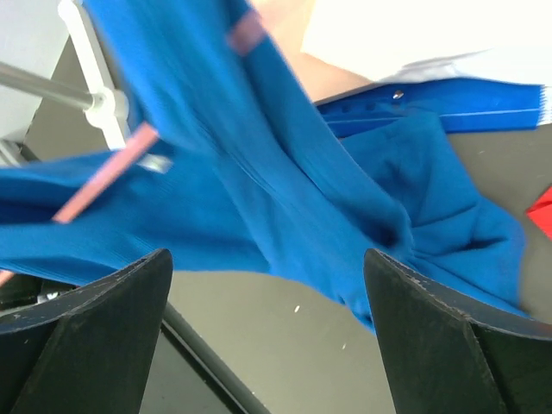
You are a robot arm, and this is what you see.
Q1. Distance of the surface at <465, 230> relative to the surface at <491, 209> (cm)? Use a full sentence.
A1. Going straight from the surface at <491, 209> to the surface at <465, 230> covers 2.7 centimetres.

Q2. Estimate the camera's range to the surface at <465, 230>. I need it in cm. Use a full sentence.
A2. The distance from the camera to the surface at <465, 230> is 28.1 centimetres.

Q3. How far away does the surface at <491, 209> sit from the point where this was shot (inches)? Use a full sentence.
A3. From the lens, the surface at <491, 209> is about 10.9 inches away.

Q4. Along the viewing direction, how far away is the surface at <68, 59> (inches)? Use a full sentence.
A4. The z-distance from the camera to the surface at <68, 59> is 21.0 inches.

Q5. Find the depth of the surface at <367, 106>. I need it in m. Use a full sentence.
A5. Measured from the camera, the surface at <367, 106> is 0.330 metres away.

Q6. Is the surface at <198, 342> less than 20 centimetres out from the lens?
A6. Nope.

